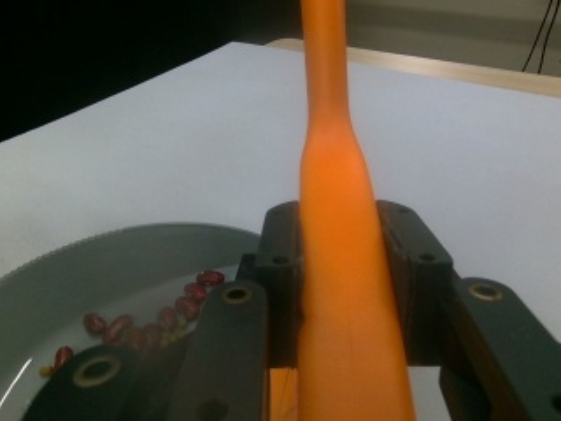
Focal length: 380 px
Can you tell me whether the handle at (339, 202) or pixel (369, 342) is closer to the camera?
pixel (369, 342)

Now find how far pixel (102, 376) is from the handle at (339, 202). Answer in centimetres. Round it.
7

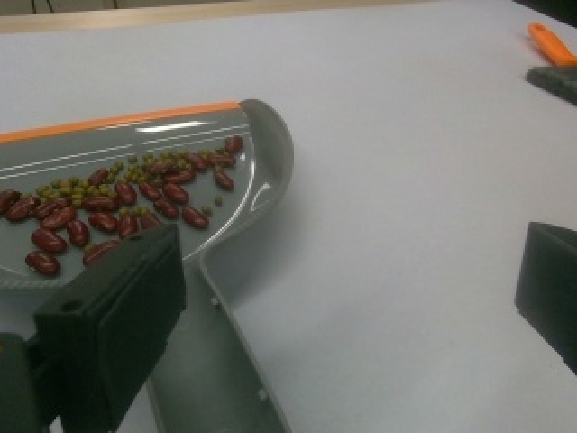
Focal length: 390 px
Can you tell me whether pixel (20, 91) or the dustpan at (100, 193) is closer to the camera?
dustpan at (100, 193)

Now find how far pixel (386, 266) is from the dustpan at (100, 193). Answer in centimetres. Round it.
14

